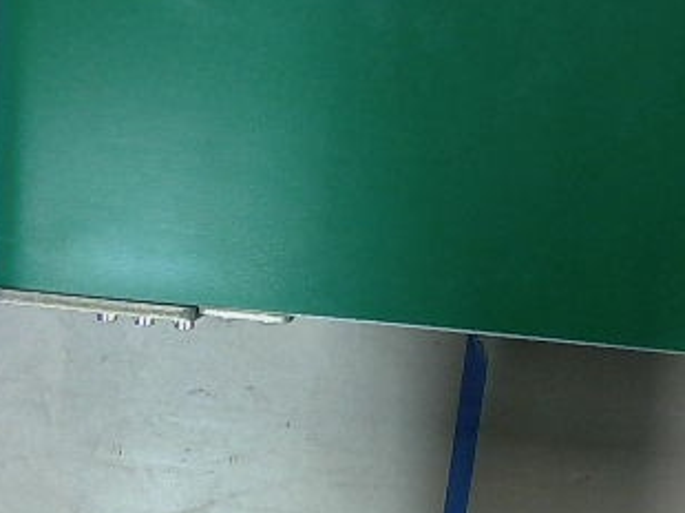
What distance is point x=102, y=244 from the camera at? About 37.1 centimeters
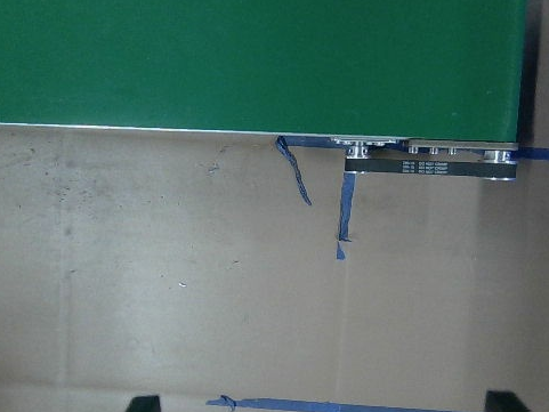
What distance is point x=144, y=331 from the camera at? About 47.8 centimeters
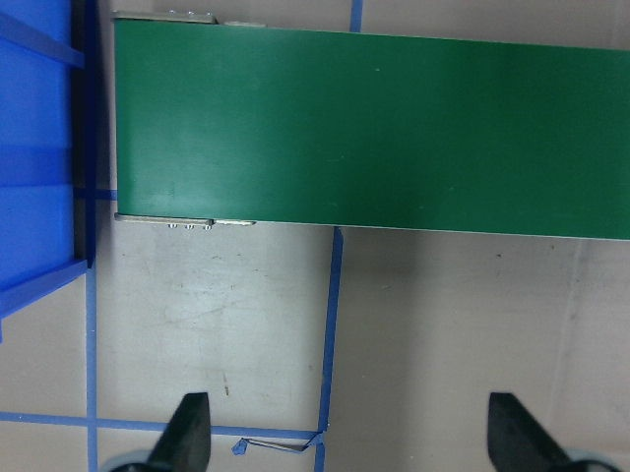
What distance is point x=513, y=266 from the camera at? About 45.3 centimeters
